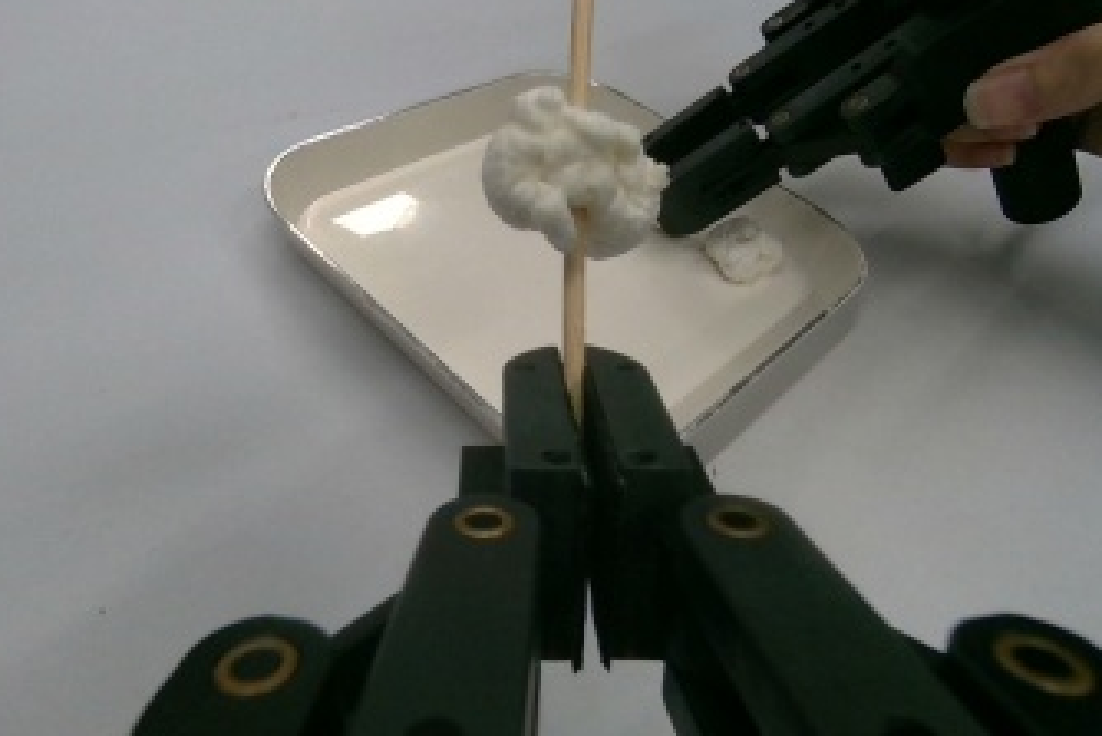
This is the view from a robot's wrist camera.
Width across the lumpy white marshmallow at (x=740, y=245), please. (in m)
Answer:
About 0.022 metres, judging by the image.
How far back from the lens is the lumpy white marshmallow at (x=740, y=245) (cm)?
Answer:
Estimated at 23.2 centimetres.
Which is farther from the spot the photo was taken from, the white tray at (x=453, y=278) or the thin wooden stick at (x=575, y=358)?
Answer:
Probably the white tray.
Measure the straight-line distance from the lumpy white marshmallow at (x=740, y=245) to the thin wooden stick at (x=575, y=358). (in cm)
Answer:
Around 15.2 centimetres, point to point.
